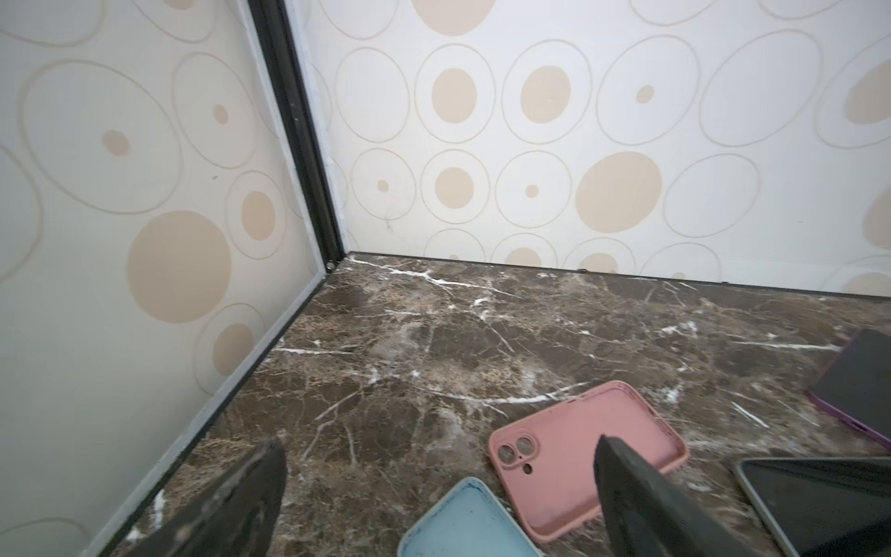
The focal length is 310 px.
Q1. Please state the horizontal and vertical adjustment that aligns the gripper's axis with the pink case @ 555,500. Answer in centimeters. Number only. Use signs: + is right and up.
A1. [+8.5, -14.9]

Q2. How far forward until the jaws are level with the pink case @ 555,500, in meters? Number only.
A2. 0.073

